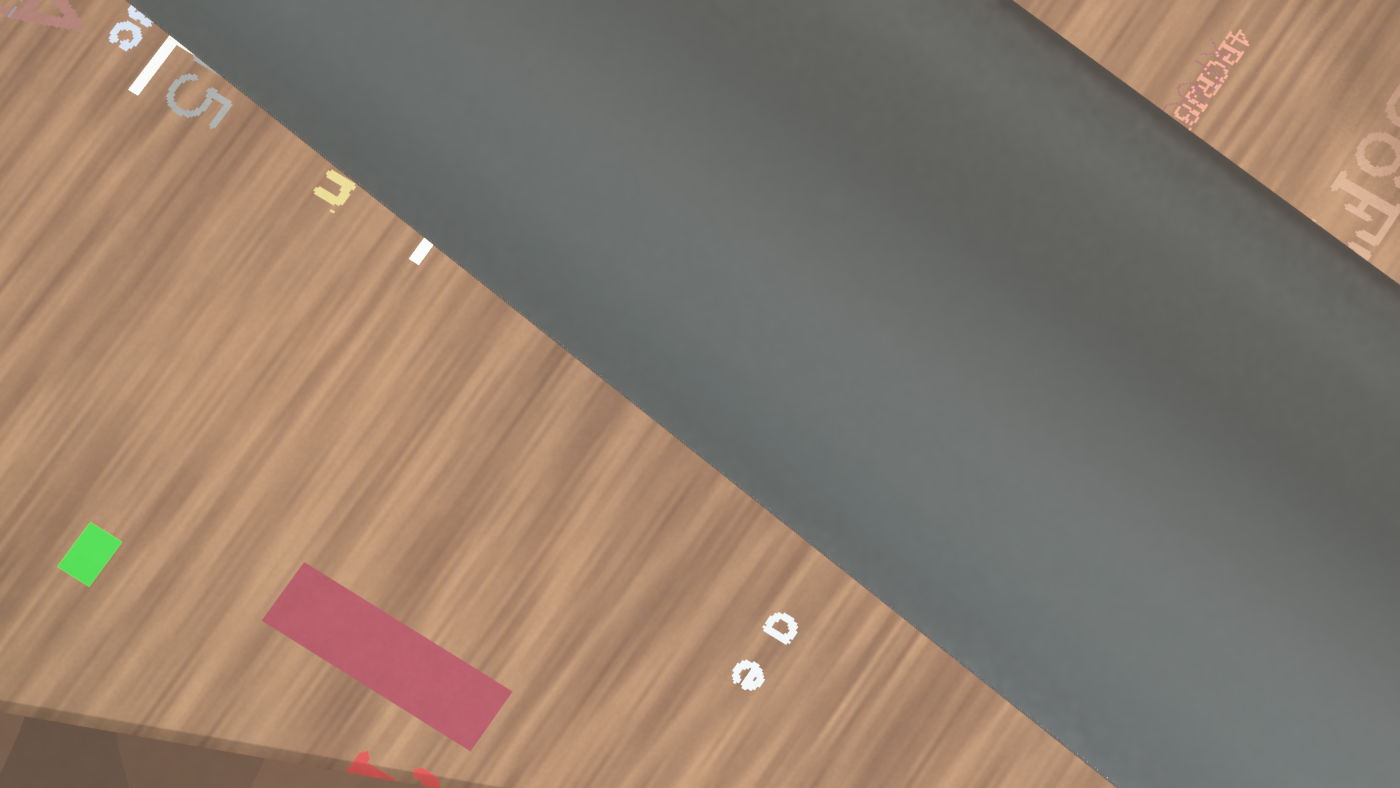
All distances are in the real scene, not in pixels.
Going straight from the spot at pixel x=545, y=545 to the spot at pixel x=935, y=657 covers 3 inches.
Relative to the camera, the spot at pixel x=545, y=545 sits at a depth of 40 inches.
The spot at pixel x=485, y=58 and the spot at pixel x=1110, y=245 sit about 3 inches from each other.
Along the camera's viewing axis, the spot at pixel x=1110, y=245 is 26 inches out.
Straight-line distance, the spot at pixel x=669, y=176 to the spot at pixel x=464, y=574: 13 inches.
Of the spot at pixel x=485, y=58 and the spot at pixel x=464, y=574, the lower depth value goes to the spot at pixel x=485, y=58.
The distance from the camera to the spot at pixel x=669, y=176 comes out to 27 inches.
